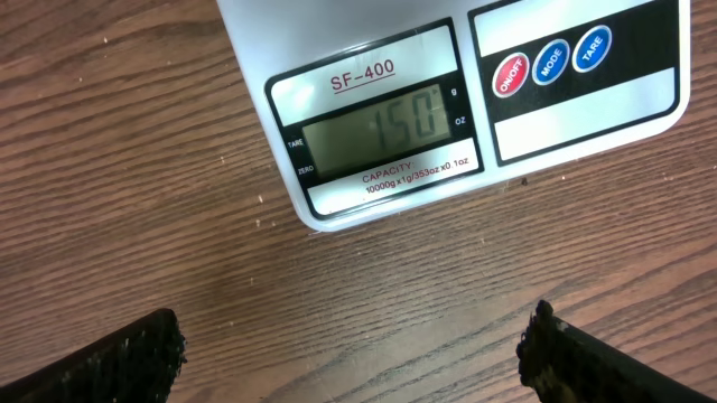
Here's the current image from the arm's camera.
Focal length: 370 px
(1) How far off is the scale at <449, 106> from the spot at <174, 216>? Round it.
Solution: Approximately 12 cm
(2) Tell me: the spot at <592, 286> or the scale at <449, 106>, which is nearer the camera?
Solution: The scale at <449, 106>
(3) Distance of the spot at <490, 113> from the lens? Round it.
Solution: Approximately 13 cm
(4) the depth at the spot at <561, 144>? Round it.
Solution: Approximately 14 cm
(5) Please report the distance between the lens and the spot at <174, 216>. Round it.
Solution: Approximately 16 cm
(6) What's the camera's distance to the spot at <670, 376>? Round it.
Solution: Approximately 17 cm
(7) Depth to the spot at <83, 318>, please. Round it.
Solution: Approximately 17 cm
(8) is the spot at <119, 314> closer than 40 cm to the camera
(yes/no)
Solution: Yes
